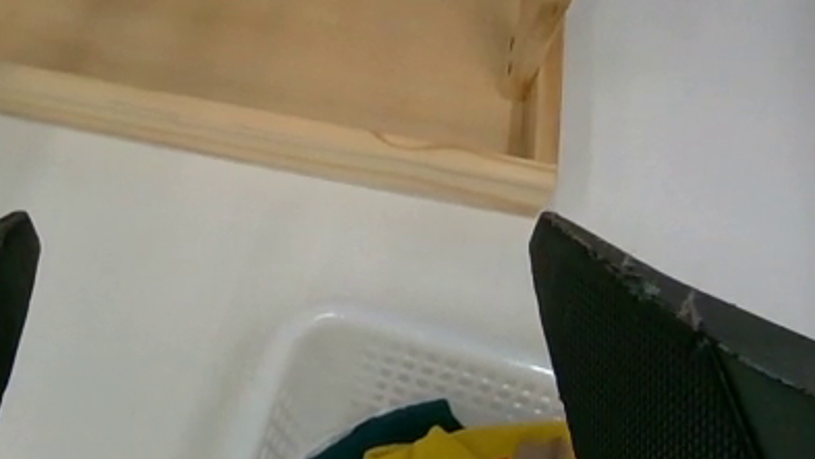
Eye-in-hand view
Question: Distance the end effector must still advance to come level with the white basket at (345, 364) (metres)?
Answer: 0.10 metres from the fingertips.

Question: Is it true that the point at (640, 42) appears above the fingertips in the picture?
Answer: Yes.

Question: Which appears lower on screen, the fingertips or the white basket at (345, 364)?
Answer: The white basket at (345, 364) is lower in the photo.

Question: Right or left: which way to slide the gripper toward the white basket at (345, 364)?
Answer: Right!

